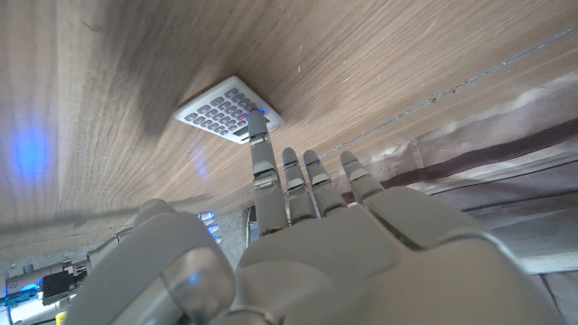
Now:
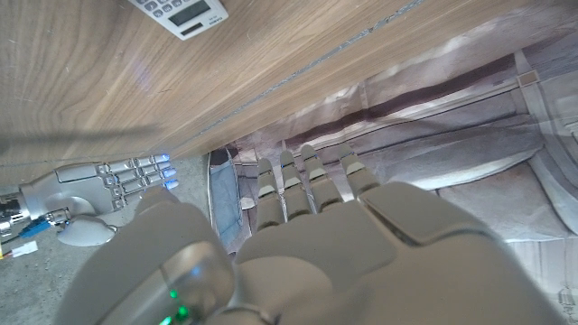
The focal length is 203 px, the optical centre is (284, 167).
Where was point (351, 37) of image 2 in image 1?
[410, 108]
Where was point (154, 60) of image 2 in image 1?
[216, 152]
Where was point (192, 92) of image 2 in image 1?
[244, 169]
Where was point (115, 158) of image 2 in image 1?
hidden
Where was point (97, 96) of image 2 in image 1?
[162, 182]
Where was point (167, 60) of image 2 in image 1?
[227, 151]
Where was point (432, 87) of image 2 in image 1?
[506, 144]
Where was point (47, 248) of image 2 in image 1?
hidden
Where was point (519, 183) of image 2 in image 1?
out of view
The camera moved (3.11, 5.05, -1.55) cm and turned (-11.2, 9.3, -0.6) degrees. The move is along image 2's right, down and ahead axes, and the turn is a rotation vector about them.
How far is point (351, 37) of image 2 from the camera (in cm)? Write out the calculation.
In image 1: (410, 108)
Lens distortion: small, but non-square pixels can throw off triangulation
Estimated depth ≈ 31.3 cm
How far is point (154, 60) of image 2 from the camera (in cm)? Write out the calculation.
In image 1: (216, 152)
Lens distortion: small, but non-square pixels can throw off triangulation
Estimated depth ≈ 23.1 cm
